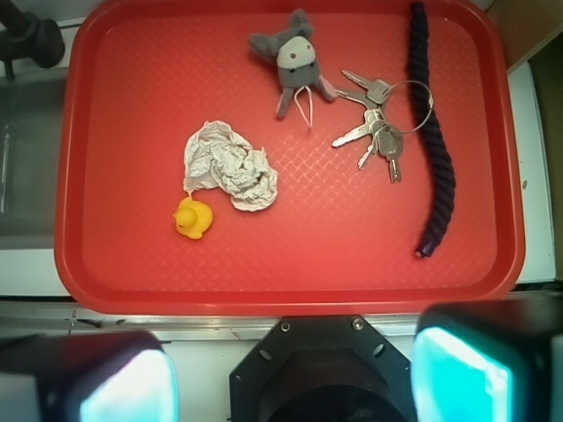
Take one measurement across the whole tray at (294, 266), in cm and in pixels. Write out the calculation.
Actual size ~ 42.3 cm
Opposite edges: (61, 155), (515, 147)
Size in pixels = sqrt((515 - 61)**2 + (155 - 147)**2) = 454 px
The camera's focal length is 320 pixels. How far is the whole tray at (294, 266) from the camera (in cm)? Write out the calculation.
Depth = focal length * actual size / size in pixels = 320 * 42.3 / 454 = 29.8 cm
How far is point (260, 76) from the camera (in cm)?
30.6
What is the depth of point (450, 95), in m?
0.306
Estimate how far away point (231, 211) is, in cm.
29.5
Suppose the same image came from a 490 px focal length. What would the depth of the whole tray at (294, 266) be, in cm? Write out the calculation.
Depth = focal length * actual size / size in pixels = 490 * 42.3 / 454 = 45.7 cm
